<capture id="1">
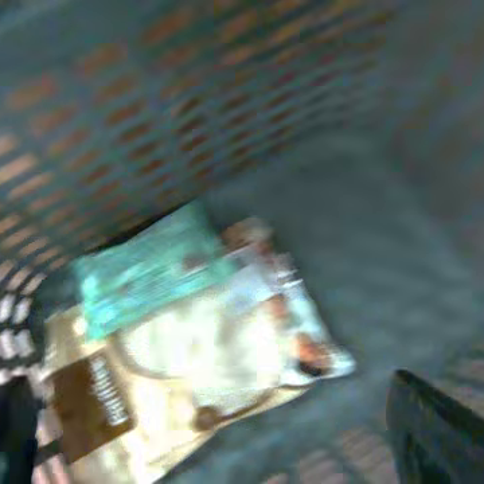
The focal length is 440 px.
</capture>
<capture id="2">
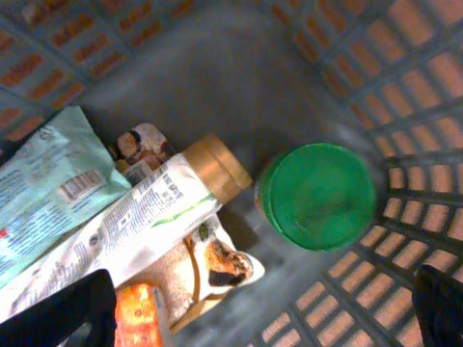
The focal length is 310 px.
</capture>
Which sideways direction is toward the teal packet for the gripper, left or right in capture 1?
left

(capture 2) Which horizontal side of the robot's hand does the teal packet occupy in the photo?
left

